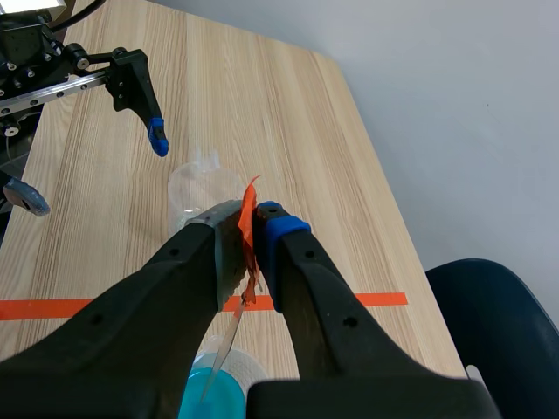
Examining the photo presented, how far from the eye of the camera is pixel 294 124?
2.247ft

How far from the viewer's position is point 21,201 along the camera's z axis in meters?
0.228

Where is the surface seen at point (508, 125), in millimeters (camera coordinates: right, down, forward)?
(541, -199, 815)

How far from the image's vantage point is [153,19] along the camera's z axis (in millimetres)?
695

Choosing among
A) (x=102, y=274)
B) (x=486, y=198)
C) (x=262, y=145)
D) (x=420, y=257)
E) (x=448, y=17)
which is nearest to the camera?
(x=102, y=274)

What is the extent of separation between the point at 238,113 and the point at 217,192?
19.6 centimetres

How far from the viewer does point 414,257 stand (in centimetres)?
60.8

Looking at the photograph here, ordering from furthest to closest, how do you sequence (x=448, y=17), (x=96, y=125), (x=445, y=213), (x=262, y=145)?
1. (x=445, y=213)
2. (x=448, y=17)
3. (x=262, y=145)
4. (x=96, y=125)

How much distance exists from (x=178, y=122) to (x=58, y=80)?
11.81 inches

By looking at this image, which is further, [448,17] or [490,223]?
[490,223]

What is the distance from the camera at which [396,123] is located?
0.938m

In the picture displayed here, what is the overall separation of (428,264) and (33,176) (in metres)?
1.146

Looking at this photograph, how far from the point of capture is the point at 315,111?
738 millimetres

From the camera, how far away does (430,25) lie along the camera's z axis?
766 millimetres

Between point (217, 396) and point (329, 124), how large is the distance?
55.6 cm

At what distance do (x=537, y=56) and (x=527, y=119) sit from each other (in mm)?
139

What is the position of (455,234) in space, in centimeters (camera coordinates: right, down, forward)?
(53.7, 8.4, 106.8)

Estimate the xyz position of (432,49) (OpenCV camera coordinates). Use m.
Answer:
(0.346, -0.371, 0.791)

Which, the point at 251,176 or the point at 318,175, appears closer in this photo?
the point at 251,176

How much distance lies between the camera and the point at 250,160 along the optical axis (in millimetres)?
585

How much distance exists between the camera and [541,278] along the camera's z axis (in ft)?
3.328

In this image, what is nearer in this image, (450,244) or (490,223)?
(490,223)

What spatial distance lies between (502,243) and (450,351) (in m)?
0.630
